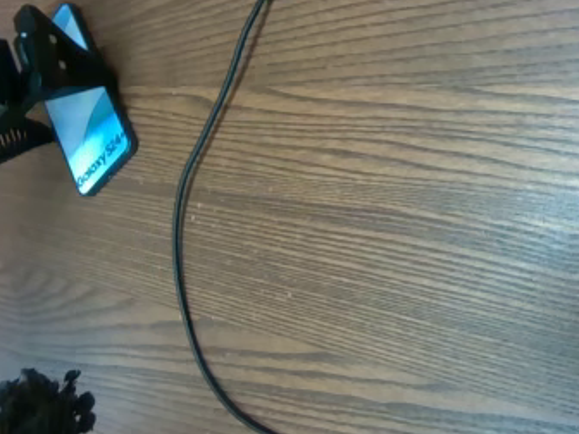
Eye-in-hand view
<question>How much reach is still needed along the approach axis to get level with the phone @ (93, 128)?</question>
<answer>14.1 inches</answer>
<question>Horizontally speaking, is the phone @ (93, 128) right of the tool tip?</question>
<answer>No</answer>
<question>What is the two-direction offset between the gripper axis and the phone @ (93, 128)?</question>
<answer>Left: 8.1 inches, then down: 2.4 inches</answer>
